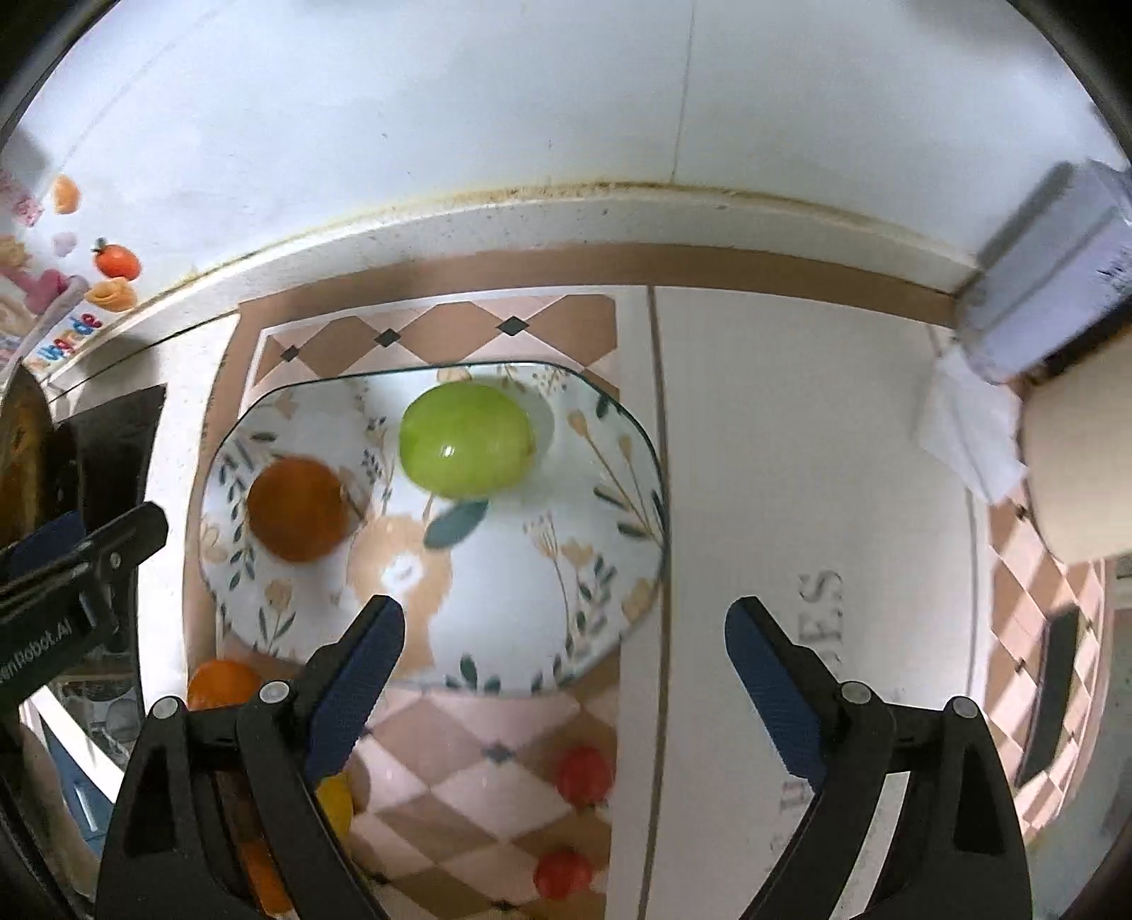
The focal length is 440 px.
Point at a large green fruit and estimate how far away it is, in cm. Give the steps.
Pixel: (465, 436)
Edge pixels: (400, 439), (534, 439)
Size in the image = 534 − 400 = 134 px
Physical size ≈ 5.9 cm
Distance = focal length × physical size ÷ size in the image = 440 × 5.9 ÷ 134 = 19.4 cm
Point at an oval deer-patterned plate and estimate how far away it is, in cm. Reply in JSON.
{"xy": [516, 589], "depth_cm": 20.7}
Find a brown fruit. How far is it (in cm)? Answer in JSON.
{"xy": [296, 502], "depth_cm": 17.7}
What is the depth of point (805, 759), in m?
0.06
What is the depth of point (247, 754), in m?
0.05
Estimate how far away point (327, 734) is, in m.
0.07
